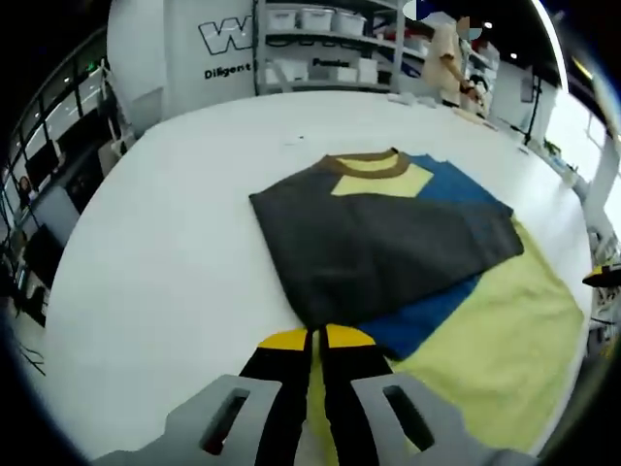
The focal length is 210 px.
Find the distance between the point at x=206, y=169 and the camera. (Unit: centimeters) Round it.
26 cm.
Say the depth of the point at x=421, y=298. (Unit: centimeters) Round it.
12 cm.
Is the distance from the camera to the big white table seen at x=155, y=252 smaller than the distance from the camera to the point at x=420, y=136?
Yes.
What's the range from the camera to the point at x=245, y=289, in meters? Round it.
0.14 m.
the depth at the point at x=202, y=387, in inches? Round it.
3 in.
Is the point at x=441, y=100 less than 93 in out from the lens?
Yes.
